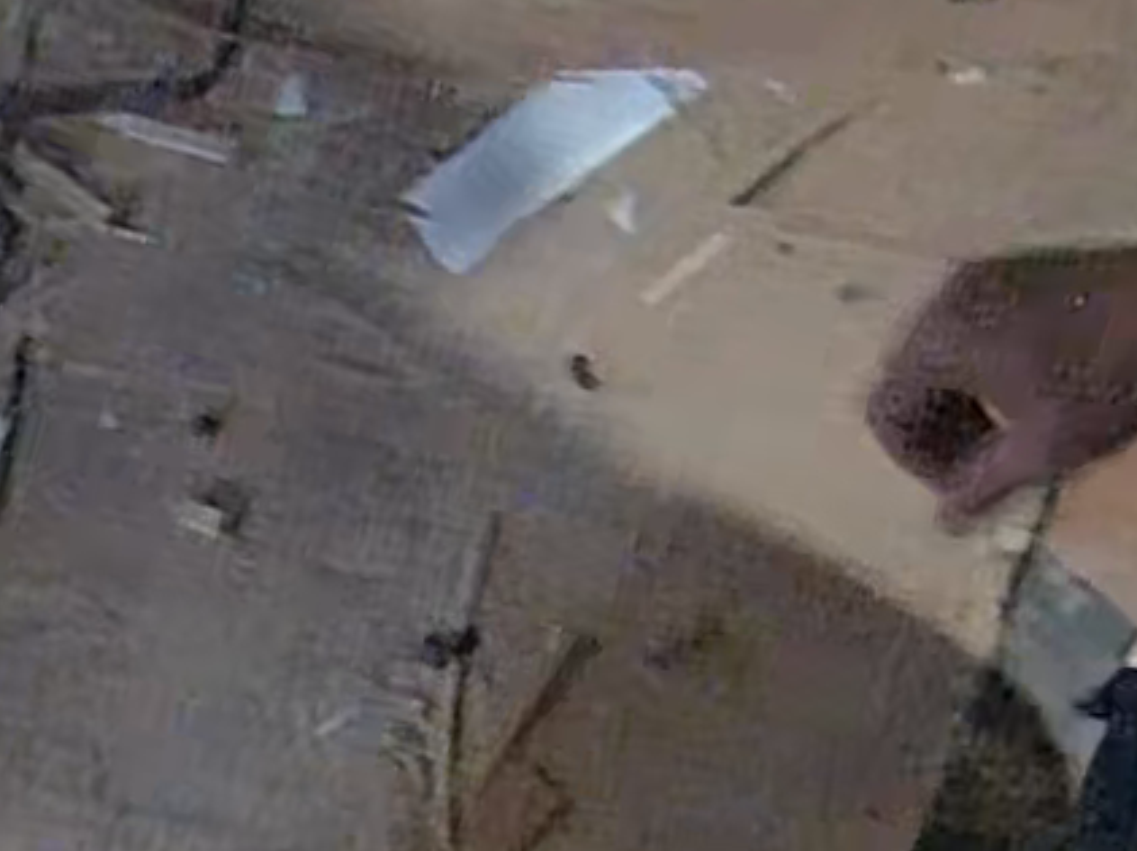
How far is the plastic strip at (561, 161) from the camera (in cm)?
171.9
